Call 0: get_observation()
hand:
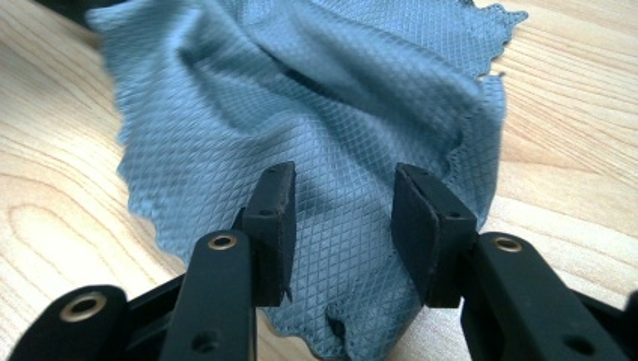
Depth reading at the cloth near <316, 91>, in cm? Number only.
12

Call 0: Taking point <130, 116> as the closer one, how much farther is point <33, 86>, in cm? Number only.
2

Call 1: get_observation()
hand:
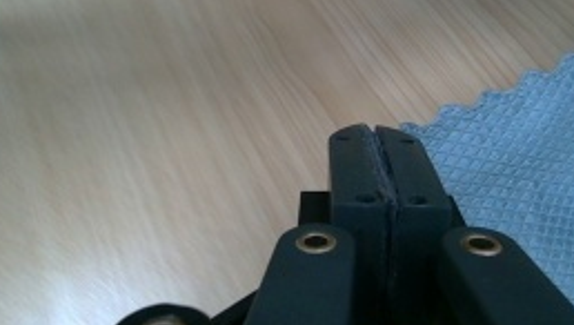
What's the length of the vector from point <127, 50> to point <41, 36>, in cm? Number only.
3

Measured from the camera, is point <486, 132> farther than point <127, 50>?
No

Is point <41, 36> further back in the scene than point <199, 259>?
Yes

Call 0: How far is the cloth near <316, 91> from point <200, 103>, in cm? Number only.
4

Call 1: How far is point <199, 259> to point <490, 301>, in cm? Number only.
10

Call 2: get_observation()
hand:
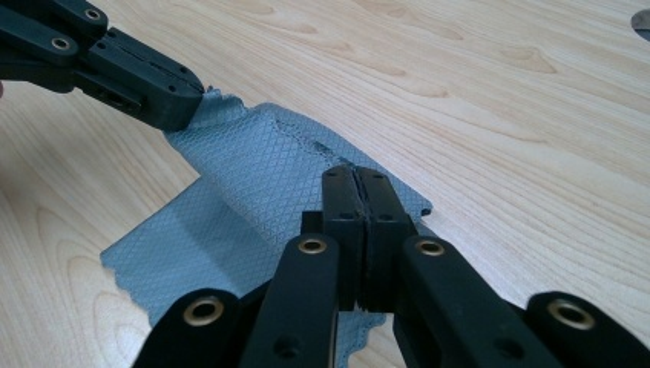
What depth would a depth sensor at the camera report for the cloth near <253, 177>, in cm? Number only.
12

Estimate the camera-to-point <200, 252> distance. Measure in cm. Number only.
17

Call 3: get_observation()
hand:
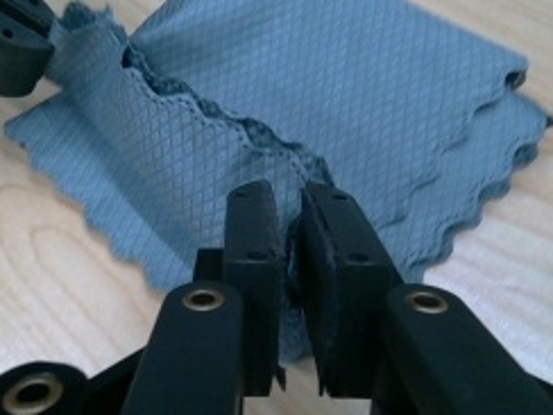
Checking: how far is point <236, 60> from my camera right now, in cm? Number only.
15

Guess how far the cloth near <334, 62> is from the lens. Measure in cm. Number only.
15

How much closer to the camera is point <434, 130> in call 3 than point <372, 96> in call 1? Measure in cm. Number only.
3

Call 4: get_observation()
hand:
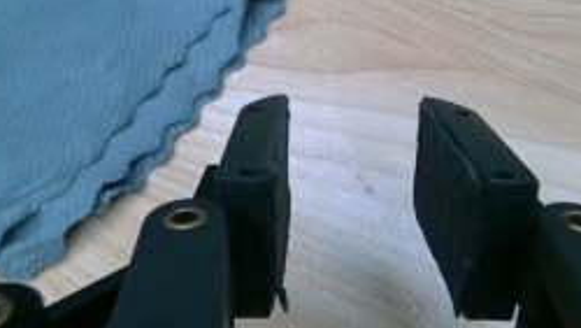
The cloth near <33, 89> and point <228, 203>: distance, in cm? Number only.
13

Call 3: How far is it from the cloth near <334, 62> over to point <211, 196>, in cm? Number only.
6

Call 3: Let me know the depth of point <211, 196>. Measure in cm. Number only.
11

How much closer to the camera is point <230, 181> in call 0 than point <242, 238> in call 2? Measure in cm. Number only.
8

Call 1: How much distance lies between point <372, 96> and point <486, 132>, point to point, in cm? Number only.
4

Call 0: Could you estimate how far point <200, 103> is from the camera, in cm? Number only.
11

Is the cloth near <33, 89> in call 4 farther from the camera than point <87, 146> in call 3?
Yes

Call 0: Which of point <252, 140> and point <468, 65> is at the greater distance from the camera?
point <468, 65>

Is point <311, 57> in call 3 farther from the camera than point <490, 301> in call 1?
Yes

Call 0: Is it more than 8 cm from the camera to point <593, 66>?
Yes

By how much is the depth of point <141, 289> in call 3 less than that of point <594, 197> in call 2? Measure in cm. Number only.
5

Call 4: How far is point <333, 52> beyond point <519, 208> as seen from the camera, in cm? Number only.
10

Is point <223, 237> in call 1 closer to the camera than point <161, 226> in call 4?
No

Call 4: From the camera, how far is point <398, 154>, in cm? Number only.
15

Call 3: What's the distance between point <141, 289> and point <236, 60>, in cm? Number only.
7

